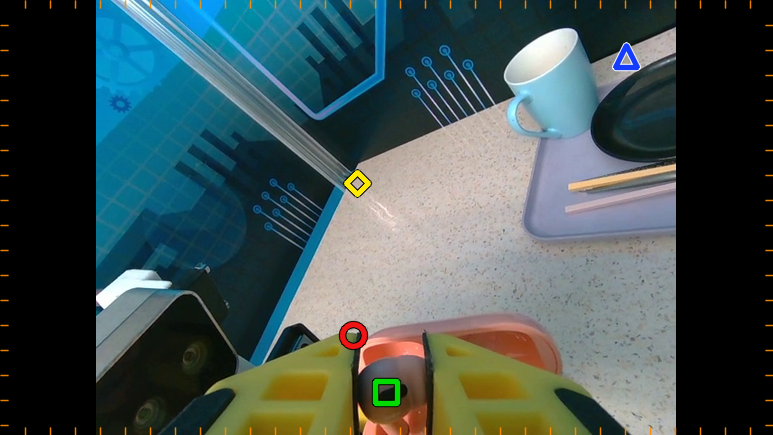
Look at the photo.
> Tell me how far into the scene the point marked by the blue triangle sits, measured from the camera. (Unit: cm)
The estimated depth of the point marked by the blue triangle from the camera is 45.3 cm.
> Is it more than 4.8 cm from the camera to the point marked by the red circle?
Yes
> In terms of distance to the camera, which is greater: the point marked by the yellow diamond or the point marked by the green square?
As for the point marked by the yellow diamond and the point marked by the green square, the farther away is the point marked by the yellow diamond.
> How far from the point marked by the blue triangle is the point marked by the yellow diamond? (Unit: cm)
The distance separating the point marked by the yellow diamond and the point marked by the blue triangle is roughly 52.6 cm.
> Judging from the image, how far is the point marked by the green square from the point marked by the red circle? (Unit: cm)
Taking depth into account, the point marked by the green square and the point marked by the red circle are 1.5 cm apart.
